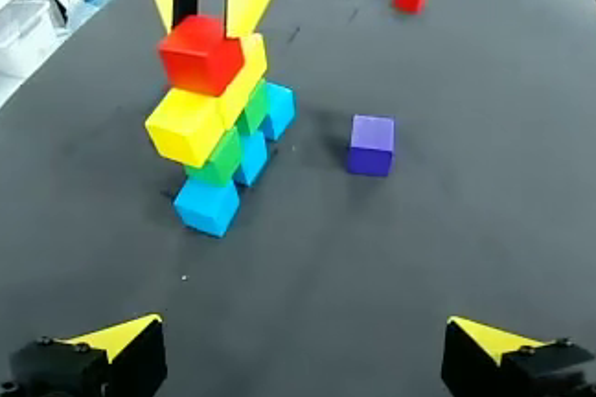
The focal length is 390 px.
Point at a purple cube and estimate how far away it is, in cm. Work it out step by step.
Position in the image: (372, 135)
Edge pixels: (370, 116), (370, 175)
Size in pixels = 175 - 116 = 59 px
Real size ≈ 4.2 cm
Depth = focal length × real size / size in pixels = 390 × 4.2 / 59 = 27.8 cm
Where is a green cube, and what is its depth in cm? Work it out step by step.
Position in the image: (221, 164)
Edge pixels: (199, 180), (240, 146)
Size in pixels = √((240 - 199)² + (180 - 146)²) = 53 px
Real size ≈ 3.4 cm
Depth = focal length × real size / size in pixels = 390 × 3.4 / 53 = 25.0 cm
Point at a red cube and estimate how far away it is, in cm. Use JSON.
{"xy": [201, 61], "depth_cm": 17.2}
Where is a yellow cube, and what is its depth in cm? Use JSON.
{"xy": [184, 127], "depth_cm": 19.7}
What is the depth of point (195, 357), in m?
0.21
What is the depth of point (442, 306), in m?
0.22
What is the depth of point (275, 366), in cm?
20.8
